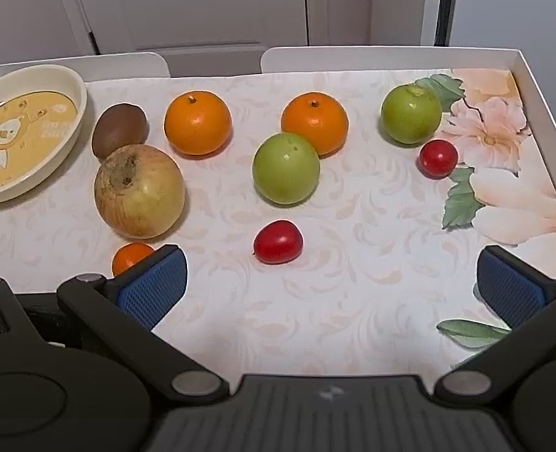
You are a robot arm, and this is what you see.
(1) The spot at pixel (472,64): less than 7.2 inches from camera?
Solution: no
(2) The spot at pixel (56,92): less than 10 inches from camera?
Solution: no
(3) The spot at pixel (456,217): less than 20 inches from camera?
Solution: yes
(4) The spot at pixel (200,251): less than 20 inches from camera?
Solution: yes
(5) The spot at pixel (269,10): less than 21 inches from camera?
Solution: no
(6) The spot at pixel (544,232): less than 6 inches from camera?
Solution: no
